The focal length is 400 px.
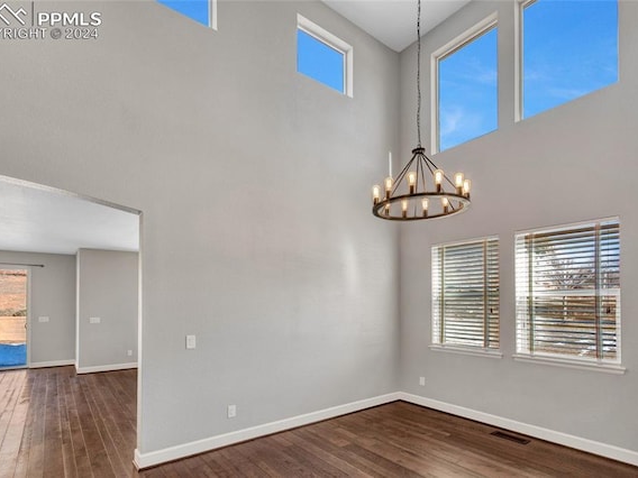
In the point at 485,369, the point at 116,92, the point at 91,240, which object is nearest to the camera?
the point at 116,92

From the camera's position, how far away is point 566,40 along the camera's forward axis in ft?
14.5

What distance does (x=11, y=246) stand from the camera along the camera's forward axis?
27.6 ft

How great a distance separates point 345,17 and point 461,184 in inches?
152

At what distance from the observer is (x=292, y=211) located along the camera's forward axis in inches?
192

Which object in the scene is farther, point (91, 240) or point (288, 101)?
point (91, 240)

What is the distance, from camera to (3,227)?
620 centimetres

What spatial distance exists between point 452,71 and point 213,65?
3460mm

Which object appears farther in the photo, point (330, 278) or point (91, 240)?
point (91, 240)

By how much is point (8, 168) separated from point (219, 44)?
2467 mm

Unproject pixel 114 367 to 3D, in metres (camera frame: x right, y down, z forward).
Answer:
(-4.48, 2.81, 8.67)

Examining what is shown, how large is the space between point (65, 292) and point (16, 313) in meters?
1.03

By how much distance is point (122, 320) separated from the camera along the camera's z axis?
8.96 metres

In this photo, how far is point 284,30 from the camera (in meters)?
4.97

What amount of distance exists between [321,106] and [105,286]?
662 centimetres

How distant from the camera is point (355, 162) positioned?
224 inches

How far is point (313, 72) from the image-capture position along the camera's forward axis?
5.41 m

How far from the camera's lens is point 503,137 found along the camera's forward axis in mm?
4872

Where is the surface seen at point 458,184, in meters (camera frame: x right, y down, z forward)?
(1.10, -0.43, 3.12)

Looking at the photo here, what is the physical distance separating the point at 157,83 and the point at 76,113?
0.84 meters

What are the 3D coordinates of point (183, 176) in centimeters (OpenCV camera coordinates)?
(-137, -63, 401)

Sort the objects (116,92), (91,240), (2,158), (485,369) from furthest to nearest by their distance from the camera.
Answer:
(91,240) > (485,369) > (116,92) > (2,158)
